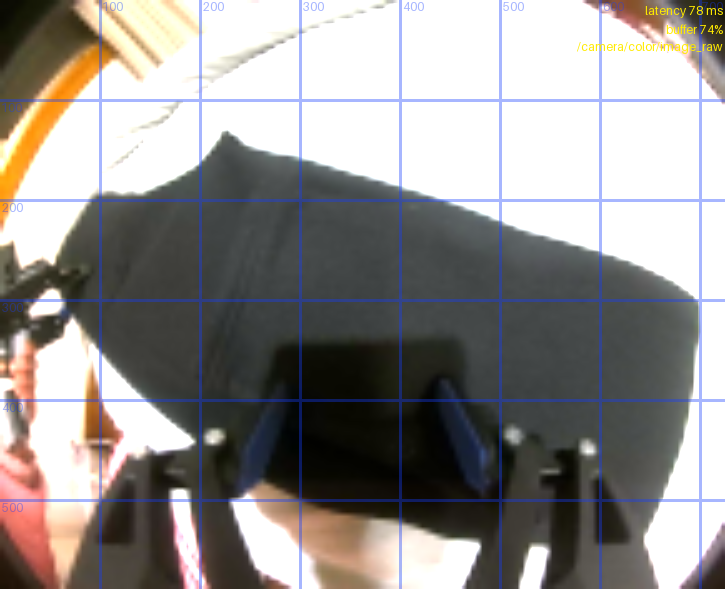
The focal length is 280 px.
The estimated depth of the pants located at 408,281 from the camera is 138 mm.
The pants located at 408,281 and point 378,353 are 39 mm apart.
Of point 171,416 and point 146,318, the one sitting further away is point 146,318.
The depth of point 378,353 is 130 mm.
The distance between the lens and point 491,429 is 77 mm.
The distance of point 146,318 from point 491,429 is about 224 mm.
